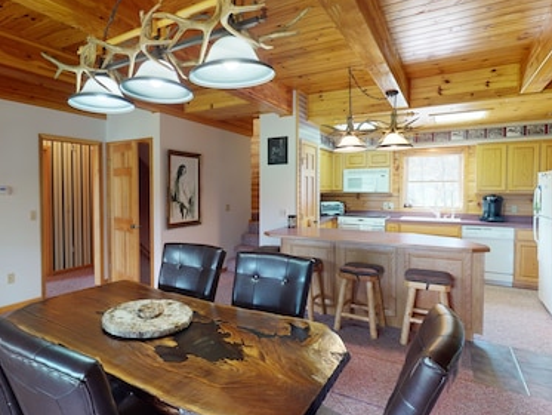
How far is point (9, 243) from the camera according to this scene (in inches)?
139

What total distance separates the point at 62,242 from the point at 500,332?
5.73m

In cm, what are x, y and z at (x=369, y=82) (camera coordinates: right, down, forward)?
(101, -142, 417)

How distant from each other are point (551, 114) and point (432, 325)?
17.1ft

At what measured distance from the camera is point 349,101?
438 centimetres

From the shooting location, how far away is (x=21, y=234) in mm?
3637

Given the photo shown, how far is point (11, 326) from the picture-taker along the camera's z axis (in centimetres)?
93

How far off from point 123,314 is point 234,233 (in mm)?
4365

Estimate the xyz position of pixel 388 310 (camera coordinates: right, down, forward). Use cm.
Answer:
(103, 98, 361)

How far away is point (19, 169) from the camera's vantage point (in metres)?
3.59

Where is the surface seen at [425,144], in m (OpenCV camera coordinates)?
(2.35, -1.04, 6.17)

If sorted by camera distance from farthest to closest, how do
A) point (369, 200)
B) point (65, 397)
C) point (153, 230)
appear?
point (369, 200), point (153, 230), point (65, 397)

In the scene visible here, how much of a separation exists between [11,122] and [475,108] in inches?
212

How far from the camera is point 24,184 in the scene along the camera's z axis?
364 centimetres

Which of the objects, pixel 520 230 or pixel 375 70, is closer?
pixel 375 70

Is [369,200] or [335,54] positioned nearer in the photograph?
[335,54]

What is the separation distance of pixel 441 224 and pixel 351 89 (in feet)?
8.21

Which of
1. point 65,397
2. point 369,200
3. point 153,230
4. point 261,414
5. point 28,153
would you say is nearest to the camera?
point 65,397

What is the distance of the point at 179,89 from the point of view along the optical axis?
5.35ft

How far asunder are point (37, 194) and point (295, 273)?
11.2 ft

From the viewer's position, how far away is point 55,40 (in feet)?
9.20

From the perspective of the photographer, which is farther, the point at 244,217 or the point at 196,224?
the point at 244,217

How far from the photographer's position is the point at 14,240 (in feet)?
11.7
